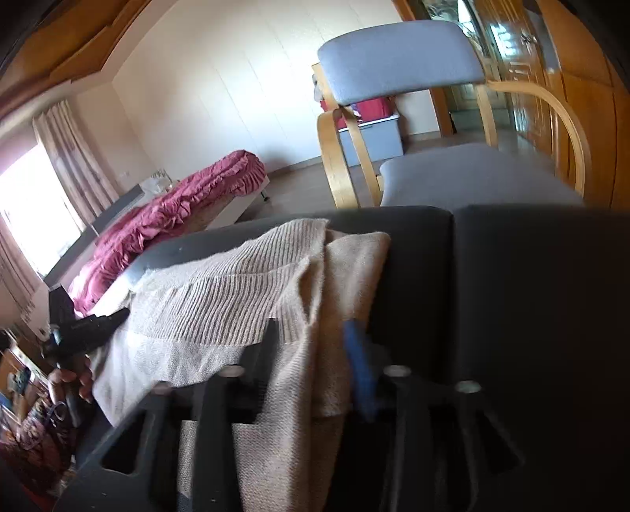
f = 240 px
1. What distance separates the spot at 187,96 from the camera? Roughly is fine.
2.1 meters
2. What is the depth value of the spot at 213,177? Roughly is fine.
1.5 meters
3. Check whether the distance from the camera to the spot at 504,274 is below 0.3 meters.
yes
4. Which of the two, the spot at 117,287 or the spot at 261,199, is further from the camera?
the spot at 261,199
5. what is distance of the spot at 399,111 to the camera
Roughly is fine.
1.8 meters
6. From the camera, how far is the spot at 393,169? Roughly is fine.
0.5 meters
7. Estimate how far the spot at 117,287 lies from the spot at 213,177 in the physical scene. Roughly is fine.
1.2 meters
8. How far off is the spot at 504,274 from the spot at 393,169? Roughly is fine.
0.5 meters
